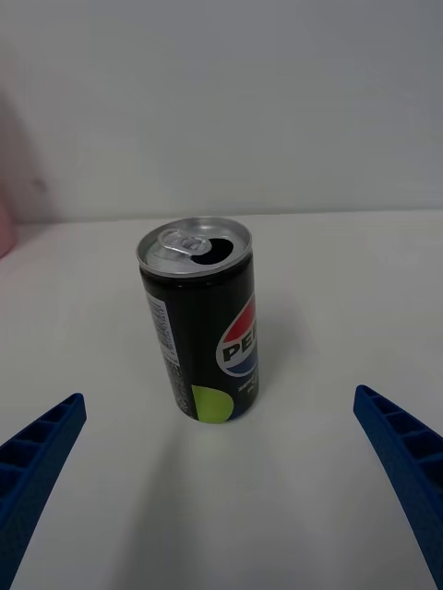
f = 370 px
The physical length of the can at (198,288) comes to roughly 4 inches.
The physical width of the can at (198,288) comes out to 2 inches.
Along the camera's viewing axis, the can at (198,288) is 6 inches out.
